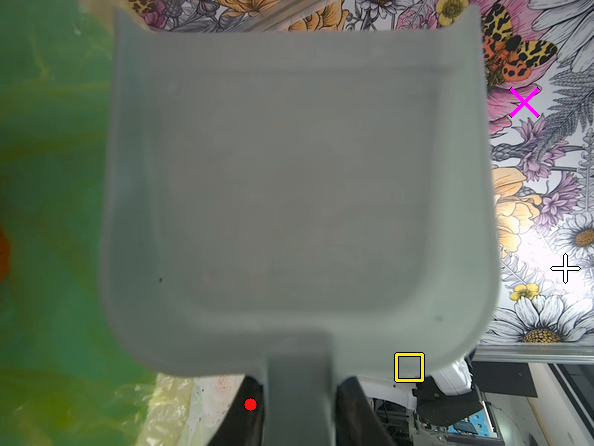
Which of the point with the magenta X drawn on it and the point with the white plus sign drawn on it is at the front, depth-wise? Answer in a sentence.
The point with the magenta X drawn on it is closer to the camera.
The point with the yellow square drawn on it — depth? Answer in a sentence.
Its depth is about 94 mm.
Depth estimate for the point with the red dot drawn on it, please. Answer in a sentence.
It's about 74 mm away.
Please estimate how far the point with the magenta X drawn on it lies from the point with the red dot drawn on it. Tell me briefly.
Just about 768 mm.
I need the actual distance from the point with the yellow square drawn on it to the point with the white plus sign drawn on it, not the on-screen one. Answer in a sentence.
The distance is about 889 mm.
